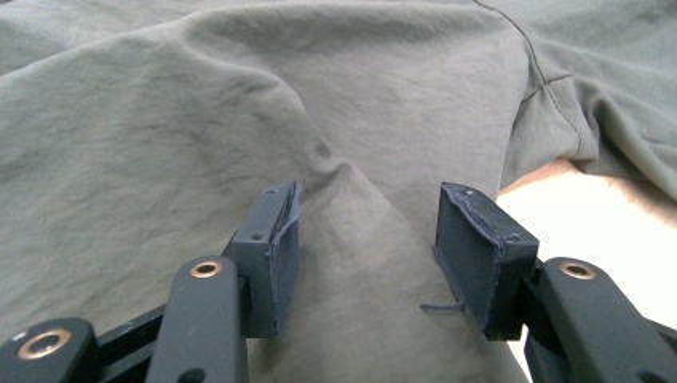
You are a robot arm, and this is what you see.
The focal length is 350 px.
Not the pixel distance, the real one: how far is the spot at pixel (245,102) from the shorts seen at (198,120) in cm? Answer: 1.6
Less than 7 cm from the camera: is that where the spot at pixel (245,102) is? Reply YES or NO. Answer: NO
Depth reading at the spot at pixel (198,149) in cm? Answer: 11.4
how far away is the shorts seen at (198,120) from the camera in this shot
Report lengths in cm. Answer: 11.4
